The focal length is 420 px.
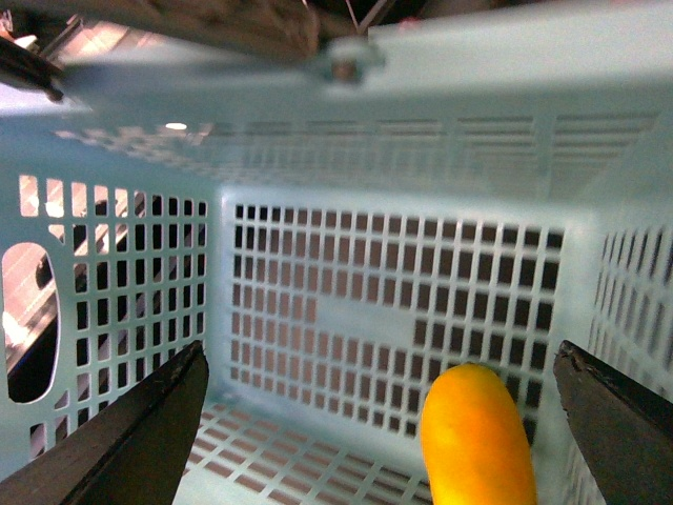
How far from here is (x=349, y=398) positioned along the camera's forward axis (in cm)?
34.7

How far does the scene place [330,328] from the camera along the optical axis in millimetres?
351

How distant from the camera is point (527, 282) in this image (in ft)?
0.93

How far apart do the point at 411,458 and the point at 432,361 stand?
0.08 meters

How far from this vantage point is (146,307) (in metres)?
0.34

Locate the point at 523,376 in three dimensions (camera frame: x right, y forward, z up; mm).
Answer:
(128, 286, -81)

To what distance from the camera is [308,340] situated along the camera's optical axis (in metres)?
0.36

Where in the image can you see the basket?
(400, 189)

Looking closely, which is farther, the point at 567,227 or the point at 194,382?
the point at 567,227

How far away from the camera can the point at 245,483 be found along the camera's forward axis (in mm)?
299

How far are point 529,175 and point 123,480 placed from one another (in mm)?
202

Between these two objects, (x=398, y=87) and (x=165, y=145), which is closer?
(x=398, y=87)

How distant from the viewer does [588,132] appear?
0.421 feet

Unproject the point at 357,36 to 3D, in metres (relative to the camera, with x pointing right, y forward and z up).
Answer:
(0.006, 0.114, 0.061)

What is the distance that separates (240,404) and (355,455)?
0.12m

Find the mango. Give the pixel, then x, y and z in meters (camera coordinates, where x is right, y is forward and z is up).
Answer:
(475, 443), at (0.079, 0.237, -0.106)

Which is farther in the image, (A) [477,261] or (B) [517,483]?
(A) [477,261]

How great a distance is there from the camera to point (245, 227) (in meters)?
0.38

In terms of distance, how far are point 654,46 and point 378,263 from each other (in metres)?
0.25
